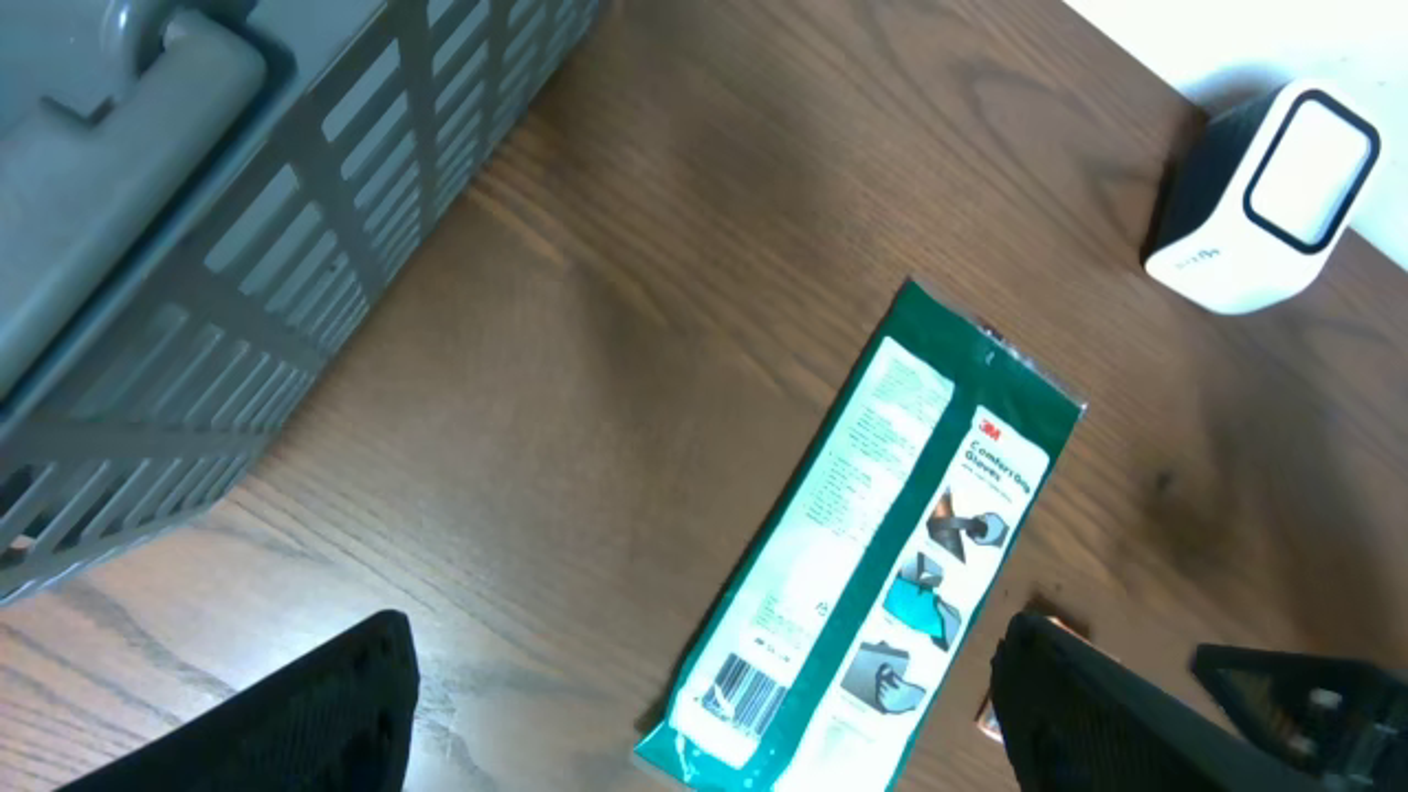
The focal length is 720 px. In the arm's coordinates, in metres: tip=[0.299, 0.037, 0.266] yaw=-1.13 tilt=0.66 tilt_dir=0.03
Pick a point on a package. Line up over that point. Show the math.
Package: pixel (828, 645)
Spot straight below the gripper: (540, 539)
Offset right in the image ≈ 0.148 m
Offset up in the image ≈ -0.055 m
Image right, in the arm's axes = (cos(yaw), sin(yaw)) = (cos(-1.13), sin(-1.13)) = (0.427, -0.904)
Image up, in the arm's axes = (-sin(yaw), cos(yaw)) = (0.904, 0.427)
Move = offset right · image right + offset up · image up = 0.148 · (0.427, -0.904) + (-0.055) · (0.904, 0.427) = (0.013, -0.157) m
New position = tip + move = (0.299, 0.037) + (0.013, -0.157) = (0.312, -0.120) m
Distance to move = √(0.013² + (-0.157)²) = 0.158 m
Lined up already (within 0.02 m)? 0.158 ≥ 0.02, so no
